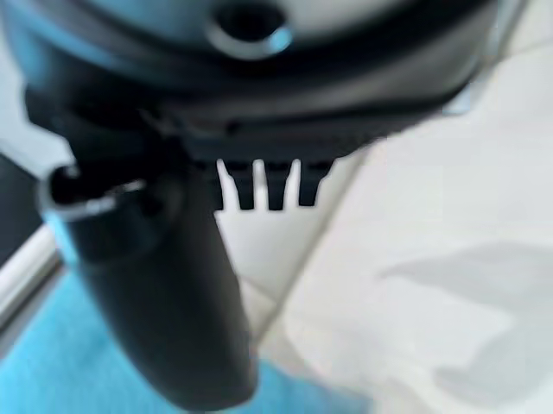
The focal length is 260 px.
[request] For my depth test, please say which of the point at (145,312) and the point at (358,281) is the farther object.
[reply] The point at (358,281) is deeper.
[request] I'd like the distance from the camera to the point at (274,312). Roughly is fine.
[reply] It's 0.45 m away.
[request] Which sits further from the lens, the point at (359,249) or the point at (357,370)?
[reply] The point at (359,249).
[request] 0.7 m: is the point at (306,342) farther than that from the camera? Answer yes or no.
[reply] no
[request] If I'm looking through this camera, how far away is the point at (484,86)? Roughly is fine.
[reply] Looks like 0.43 m.
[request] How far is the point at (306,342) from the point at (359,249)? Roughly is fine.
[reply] Just about 0.18 m.
